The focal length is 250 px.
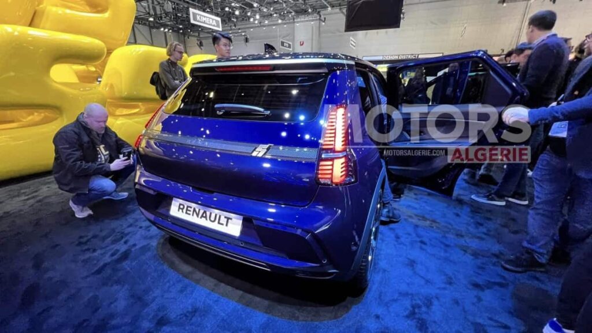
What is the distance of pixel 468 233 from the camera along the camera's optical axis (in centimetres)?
237

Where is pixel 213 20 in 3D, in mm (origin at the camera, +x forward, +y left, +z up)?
(10227, 3399, 6023)

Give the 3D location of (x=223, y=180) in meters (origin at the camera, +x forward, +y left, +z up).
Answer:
(1.25, 0.37, -0.07)

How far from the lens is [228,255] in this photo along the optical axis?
132cm

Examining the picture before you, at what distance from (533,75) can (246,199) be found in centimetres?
295

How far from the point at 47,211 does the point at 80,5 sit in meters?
4.06

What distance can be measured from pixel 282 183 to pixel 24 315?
167 cm

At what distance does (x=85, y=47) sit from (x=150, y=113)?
146cm

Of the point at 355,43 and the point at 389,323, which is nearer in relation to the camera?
the point at 389,323

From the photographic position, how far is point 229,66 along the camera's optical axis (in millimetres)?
1445

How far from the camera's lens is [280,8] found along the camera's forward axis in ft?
49.1

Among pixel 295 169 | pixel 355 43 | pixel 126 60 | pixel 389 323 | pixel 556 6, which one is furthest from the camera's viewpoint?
pixel 355 43

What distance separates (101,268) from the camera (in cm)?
177

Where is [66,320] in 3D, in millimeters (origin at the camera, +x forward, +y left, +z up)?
(1379, 1275, -857)

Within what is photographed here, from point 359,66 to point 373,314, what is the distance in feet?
5.22

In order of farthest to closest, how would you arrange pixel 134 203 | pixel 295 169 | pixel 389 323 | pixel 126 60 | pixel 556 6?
pixel 556 6
pixel 126 60
pixel 134 203
pixel 389 323
pixel 295 169

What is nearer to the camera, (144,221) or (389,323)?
(389,323)

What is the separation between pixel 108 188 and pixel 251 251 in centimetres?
202

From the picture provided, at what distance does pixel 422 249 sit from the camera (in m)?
2.09

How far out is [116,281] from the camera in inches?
65.1

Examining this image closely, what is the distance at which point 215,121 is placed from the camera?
137 centimetres

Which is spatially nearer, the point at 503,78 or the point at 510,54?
the point at 503,78

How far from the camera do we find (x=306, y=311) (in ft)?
4.83
